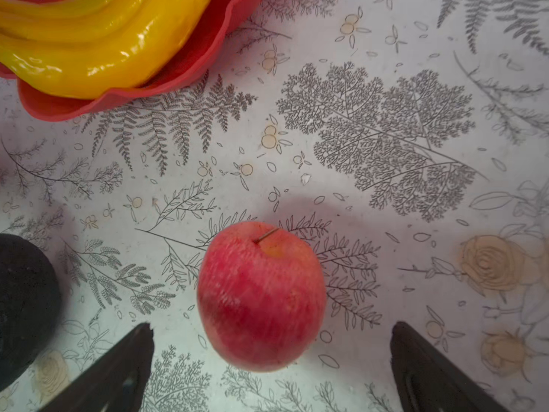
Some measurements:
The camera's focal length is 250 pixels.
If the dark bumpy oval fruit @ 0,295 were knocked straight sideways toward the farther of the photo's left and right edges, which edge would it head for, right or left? right
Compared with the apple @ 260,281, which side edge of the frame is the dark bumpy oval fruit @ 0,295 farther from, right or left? right
